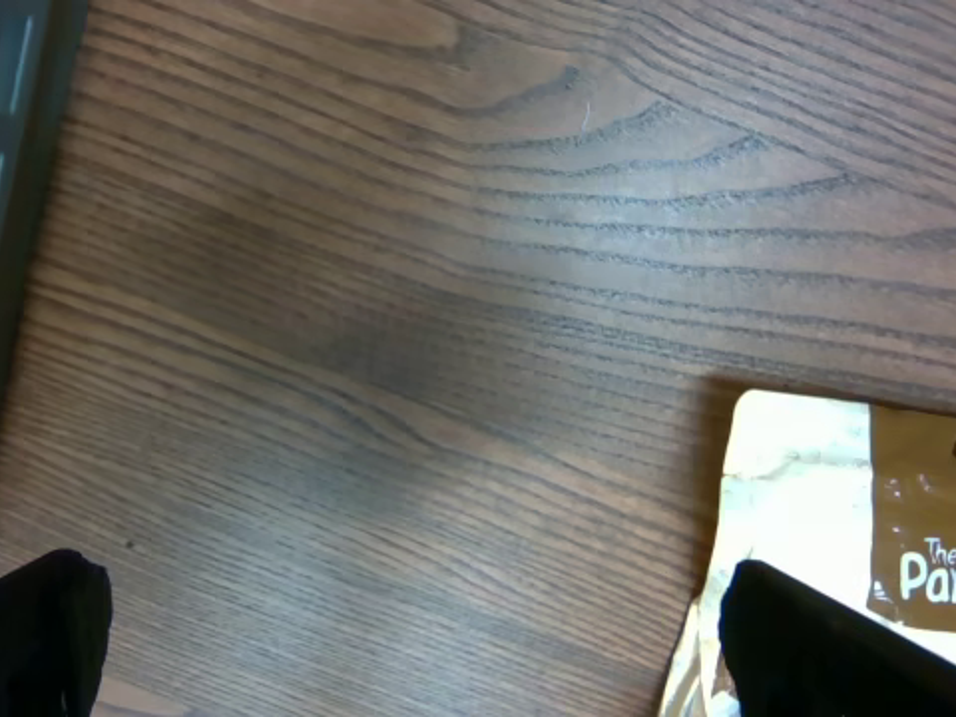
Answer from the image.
left shift needed to align gripper with the snack bag seen at (881, 498)?
A: Yes
B: No
Answer: B
Suppose you drive the end effector forward by 70 millimeters. Would you still come up short of the snack bag seen at (881, 498)?
A: No
B: Yes
Answer: B
